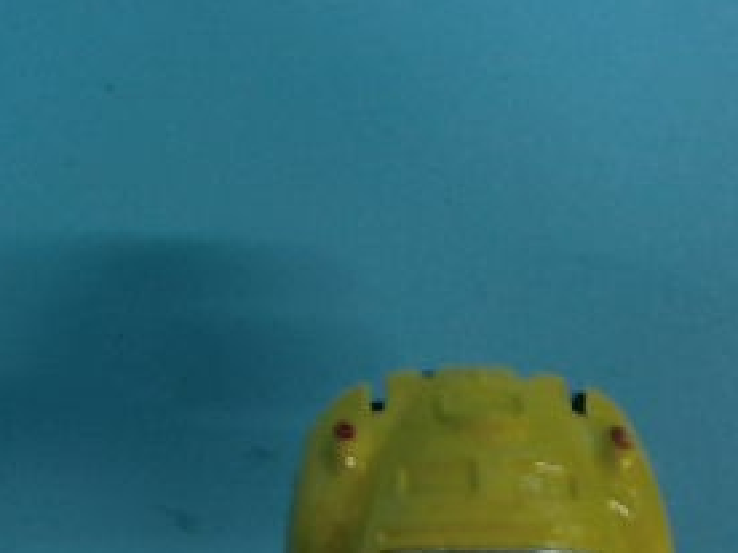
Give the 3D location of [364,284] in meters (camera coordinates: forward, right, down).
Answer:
(0.218, -0.001, 0.001)

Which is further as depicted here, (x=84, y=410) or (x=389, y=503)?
(x=84, y=410)

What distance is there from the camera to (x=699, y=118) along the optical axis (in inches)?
8.40

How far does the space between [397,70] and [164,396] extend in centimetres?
7.1

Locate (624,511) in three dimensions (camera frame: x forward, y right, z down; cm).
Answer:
(13.7, 2.8, 2.6)

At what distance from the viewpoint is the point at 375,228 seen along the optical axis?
8.49 inches

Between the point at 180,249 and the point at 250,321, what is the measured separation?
0.02m

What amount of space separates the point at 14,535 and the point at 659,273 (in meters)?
0.12

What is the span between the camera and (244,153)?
0.696ft

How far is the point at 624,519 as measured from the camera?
0.446 feet

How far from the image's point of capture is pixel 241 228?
0.21 meters

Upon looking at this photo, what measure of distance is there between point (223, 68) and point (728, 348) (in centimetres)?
10.2

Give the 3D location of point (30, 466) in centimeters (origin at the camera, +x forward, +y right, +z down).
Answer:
(22.2, -6.0, 3.4)

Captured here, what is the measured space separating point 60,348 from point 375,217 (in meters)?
0.06

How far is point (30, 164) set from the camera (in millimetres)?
211

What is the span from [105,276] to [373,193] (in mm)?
49

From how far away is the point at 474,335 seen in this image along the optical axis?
0.22 meters

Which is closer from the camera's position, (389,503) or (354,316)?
(389,503)

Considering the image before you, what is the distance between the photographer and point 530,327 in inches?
8.67

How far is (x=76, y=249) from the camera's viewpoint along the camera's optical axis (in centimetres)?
21.5

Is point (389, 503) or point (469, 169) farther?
point (469, 169)
